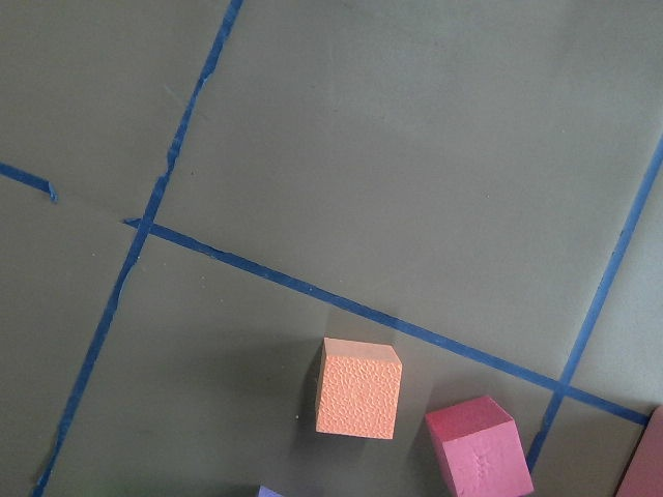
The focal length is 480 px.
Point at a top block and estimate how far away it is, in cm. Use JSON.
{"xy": [359, 372], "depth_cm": 36.3}
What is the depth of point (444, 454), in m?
0.371
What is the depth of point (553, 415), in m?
0.432
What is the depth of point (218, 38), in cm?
40.9
